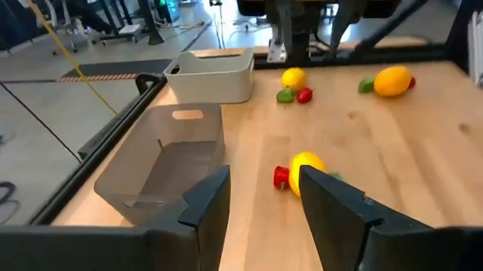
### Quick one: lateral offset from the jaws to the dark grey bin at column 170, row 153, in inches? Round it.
6 in left

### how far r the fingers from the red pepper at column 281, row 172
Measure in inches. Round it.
10 in

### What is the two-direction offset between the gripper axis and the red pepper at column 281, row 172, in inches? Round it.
2 in right, then 4 in down

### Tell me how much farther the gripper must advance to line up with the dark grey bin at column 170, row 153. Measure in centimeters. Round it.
32 cm

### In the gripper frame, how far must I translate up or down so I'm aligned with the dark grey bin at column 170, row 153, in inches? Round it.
5 in down

